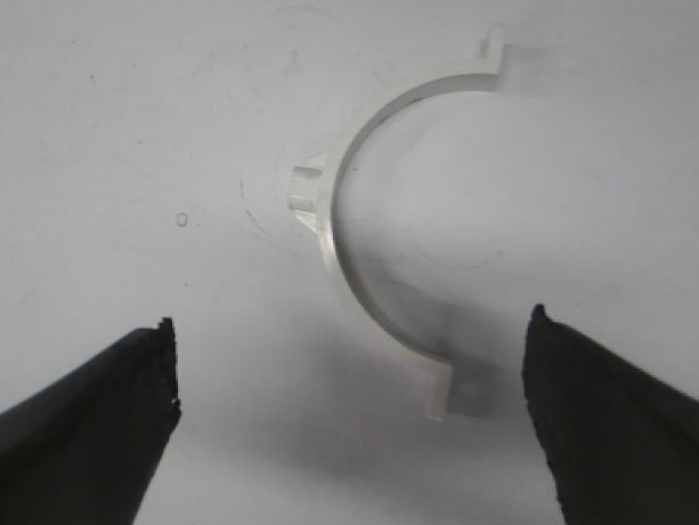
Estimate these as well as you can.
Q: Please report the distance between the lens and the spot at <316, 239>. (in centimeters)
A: ~23.3 cm
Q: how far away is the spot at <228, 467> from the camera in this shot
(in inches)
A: ~9.1 in
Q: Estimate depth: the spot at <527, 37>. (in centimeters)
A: ~23.2 cm
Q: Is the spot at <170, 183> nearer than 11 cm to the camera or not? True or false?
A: False
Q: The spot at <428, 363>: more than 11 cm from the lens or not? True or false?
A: True
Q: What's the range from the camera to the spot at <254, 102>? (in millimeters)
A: ~237 mm
